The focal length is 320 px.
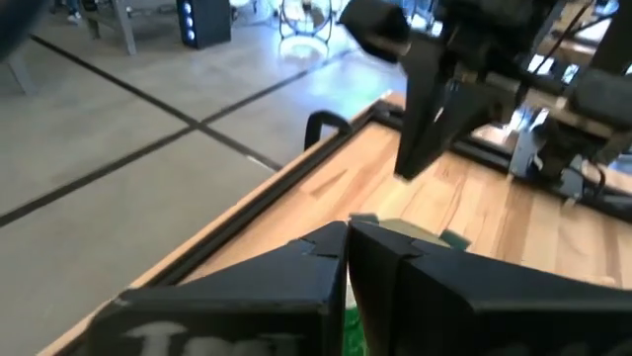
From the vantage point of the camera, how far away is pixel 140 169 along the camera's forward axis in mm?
1847

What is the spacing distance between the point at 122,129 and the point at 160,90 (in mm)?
614

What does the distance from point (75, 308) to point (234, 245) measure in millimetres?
1180

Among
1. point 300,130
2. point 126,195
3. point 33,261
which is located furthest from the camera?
point 300,130

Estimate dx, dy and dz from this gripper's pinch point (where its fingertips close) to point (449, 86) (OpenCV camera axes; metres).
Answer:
(0.073, -0.079, 0.092)

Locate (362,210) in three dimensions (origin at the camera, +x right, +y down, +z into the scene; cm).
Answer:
(7.3, 4.8, 52.4)

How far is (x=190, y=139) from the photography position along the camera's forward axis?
6.964ft

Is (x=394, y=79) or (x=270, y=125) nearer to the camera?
(x=270, y=125)

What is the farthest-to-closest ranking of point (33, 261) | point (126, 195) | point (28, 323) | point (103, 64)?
1. point (103, 64)
2. point (126, 195)
3. point (33, 261)
4. point (28, 323)

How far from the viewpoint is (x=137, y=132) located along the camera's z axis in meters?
2.130

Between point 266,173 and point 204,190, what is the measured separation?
0.367m

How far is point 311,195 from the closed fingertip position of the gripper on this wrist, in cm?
43.0

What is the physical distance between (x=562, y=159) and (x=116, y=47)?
3.835m

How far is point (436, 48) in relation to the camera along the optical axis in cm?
19.5

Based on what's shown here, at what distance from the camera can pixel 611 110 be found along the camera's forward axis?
16.0 cm

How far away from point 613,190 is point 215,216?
59.21 inches

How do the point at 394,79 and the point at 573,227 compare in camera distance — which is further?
the point at 394,79

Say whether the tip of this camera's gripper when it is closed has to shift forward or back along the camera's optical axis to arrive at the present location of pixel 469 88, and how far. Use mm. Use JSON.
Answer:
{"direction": "forward", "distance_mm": 78}

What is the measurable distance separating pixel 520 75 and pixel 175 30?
4.337 meters

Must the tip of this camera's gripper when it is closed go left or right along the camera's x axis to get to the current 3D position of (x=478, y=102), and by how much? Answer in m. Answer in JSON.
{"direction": "right", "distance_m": 0.083}

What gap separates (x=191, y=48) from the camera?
335.7 centimetres

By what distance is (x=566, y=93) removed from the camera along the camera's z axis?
173mm

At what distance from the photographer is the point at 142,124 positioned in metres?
2.210

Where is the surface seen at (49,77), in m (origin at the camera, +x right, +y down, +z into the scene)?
(-2.189, -0.842, 2.579)

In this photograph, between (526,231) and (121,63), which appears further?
(121,63)

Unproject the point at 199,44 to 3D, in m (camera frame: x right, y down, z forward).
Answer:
(-1.247, -1.445, 3.356)

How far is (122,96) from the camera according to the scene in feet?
8.131
